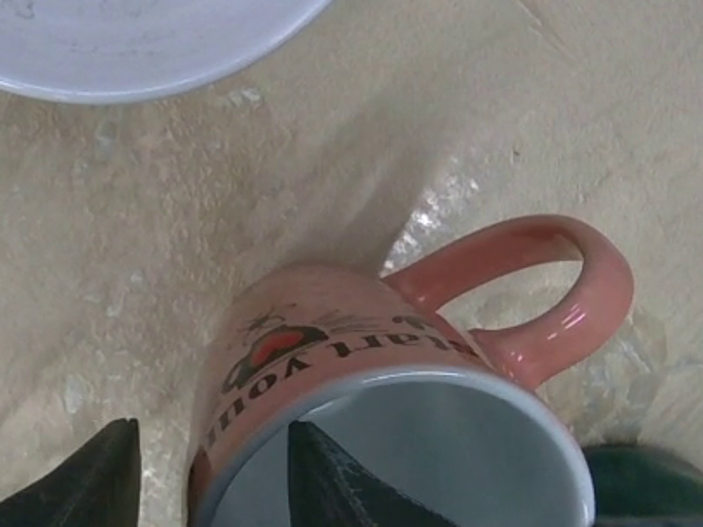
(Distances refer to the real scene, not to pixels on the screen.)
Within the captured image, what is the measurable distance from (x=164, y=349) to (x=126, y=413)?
0.022m

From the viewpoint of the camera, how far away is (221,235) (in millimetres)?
193

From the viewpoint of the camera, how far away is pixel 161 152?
0.598ft

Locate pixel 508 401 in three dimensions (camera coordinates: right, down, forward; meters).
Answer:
(0.024, 0.022, 0.125)

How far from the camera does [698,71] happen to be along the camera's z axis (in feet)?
0.691

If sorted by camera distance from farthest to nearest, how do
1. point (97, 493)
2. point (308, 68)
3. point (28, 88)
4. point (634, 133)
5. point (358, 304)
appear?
1. point (634, 133)
2. point (308, 68)
3. point (358, 304)
4. point (28, 88)
5. point (97, 493)

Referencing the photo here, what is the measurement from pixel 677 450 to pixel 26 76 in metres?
0.218

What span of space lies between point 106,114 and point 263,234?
50mm

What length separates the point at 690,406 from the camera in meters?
0.244

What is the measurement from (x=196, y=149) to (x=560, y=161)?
0.096 metres

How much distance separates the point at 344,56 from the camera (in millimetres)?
186

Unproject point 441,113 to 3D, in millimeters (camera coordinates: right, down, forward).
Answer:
(22, -38, 197)

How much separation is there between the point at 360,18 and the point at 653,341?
0.127 metres

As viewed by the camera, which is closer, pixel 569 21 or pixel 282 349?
pixel 282 349

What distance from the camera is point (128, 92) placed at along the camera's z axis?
12.5 centimetres

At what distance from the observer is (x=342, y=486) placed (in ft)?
0.339

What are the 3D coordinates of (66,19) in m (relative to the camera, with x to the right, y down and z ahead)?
(-0.056, -0.048, 0.139)

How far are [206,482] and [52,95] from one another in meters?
0.069

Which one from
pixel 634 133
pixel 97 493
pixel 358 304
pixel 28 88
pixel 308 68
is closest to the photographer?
pixel 97 493

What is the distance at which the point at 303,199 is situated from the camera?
0.195 metres

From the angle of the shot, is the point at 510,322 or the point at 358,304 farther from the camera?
the point at 510,322

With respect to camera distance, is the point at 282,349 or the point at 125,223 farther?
the point at 125,223

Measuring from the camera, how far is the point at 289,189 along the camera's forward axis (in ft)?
0.634
